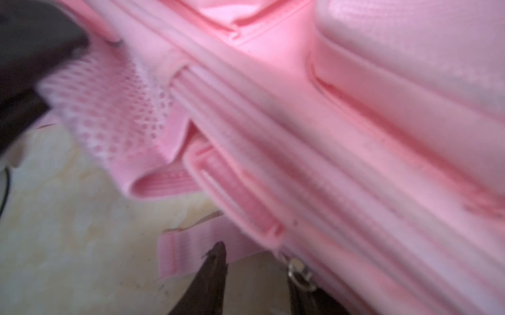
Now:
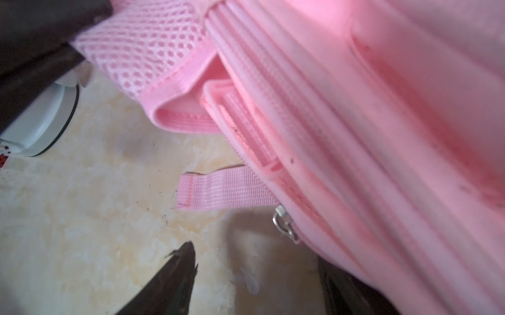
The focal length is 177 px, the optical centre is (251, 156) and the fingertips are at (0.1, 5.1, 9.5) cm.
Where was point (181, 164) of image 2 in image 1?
[169, 218]
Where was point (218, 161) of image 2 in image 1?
[206, 205]
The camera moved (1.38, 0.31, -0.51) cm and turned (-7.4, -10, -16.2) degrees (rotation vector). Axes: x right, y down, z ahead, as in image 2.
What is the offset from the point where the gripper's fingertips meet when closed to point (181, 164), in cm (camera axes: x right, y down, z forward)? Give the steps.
Same point in image 1: (169, 218)
Lens distortion: small, but non-square pixels can throw off triangulation
Estimated depth ≈ 15.1 cm
Right of the camera = (x - centre x) · depth / focal length = (181 - 251) · 15.1 / 177 = -6.0 cm
Down from the camera = (y - centre y) · depth / focal length = (164 - 156) · 15.1 / 177 = 0.7 cm
Offset = (right, down, depth) - fingertips = (-6.0, 0.7, 15.1) - (0.1, 5.1, 9.5) = (-6.1, -4.4, 5.6) cm
If I closed now, would that point be between the fingertips? no
